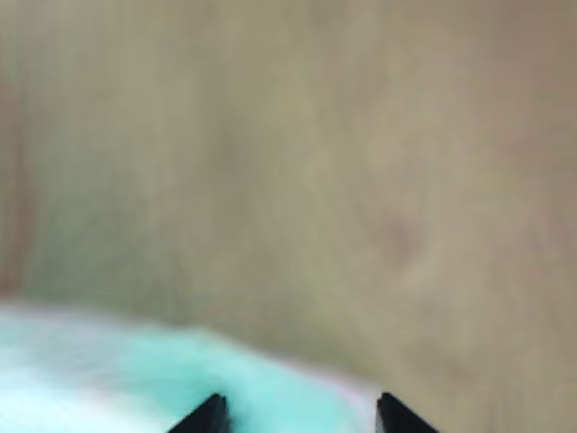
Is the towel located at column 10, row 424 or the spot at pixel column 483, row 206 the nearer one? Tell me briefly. The towel located at column 10, row 424, it seems.
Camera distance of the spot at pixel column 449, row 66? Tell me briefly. Roughly 0.235 m from the viewpoint.
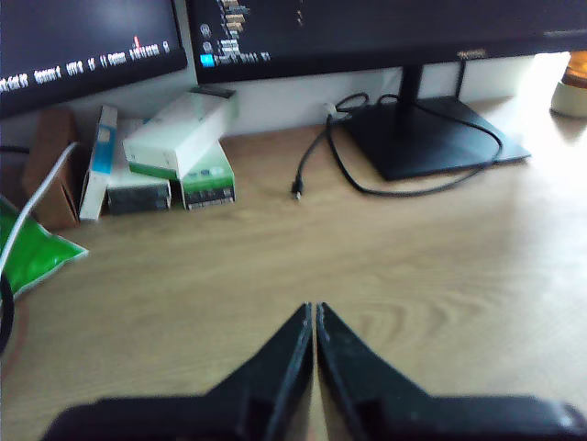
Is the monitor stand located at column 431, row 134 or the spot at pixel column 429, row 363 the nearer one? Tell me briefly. The spot at pixel column 429, row 363, it seems.
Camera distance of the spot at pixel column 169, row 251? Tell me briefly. Roughly 0.353 m from the viewpoint.
